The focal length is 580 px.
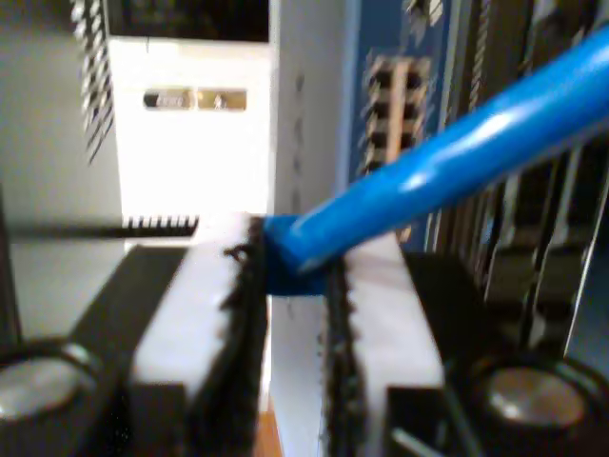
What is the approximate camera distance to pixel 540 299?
302 mm

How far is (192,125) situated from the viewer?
2.587 metres

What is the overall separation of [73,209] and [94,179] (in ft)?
0.284

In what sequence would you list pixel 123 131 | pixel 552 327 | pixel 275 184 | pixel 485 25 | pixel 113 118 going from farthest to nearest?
pixel 123 131
pixel 113 118
pixel 275 184
pixel 552 327
pixel 485 25

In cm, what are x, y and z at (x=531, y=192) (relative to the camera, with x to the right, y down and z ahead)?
(10.5, -1.6, 27.9)

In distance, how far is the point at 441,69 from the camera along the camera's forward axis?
0.258 m

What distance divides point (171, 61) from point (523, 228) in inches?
96.42

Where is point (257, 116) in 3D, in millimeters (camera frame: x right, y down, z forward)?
(-245, -499, 2637)

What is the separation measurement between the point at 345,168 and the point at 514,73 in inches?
3.31

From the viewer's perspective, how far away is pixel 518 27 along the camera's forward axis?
0.812 ft

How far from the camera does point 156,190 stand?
2597 millimetres

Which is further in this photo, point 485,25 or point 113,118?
point 113,118

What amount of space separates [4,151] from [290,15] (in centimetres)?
20.6

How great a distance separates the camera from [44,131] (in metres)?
0.343

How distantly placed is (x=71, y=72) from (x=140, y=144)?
7.308ft

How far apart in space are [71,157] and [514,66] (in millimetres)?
302

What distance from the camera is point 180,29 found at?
2.455 meters

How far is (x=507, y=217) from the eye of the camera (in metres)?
0.281

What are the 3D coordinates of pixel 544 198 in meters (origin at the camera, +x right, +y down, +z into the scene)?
(0.112, -0.013, 0.281)

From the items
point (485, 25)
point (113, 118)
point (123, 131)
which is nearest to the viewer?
point (485, 25)

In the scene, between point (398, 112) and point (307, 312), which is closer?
point (398, 112)

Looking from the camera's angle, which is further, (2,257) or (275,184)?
(275,184)

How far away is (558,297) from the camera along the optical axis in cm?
30.4
